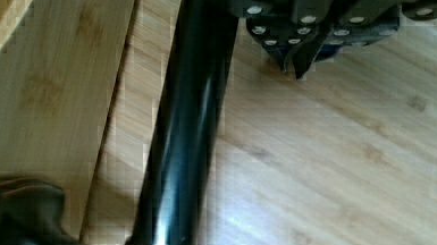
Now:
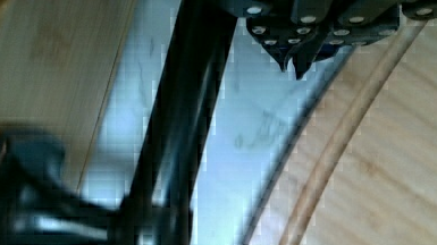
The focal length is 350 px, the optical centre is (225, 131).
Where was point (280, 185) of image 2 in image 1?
out of view
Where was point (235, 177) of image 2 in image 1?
out of view
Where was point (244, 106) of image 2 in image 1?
out of view
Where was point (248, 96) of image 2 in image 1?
out of view
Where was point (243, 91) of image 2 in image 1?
out of view
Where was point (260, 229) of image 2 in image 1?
out of view
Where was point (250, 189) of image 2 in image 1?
out of view
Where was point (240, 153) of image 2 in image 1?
out of view
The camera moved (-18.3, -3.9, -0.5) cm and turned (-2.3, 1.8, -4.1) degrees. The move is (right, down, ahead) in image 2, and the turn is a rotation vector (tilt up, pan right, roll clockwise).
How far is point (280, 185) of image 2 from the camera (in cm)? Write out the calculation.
Same point in image 1: out of view, so can't triangulate
Depth ~ 19.9 cm
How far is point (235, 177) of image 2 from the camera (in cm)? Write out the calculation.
Same point in image 1: out of view, so can't triangulate
Depth ~ 20.9 cm
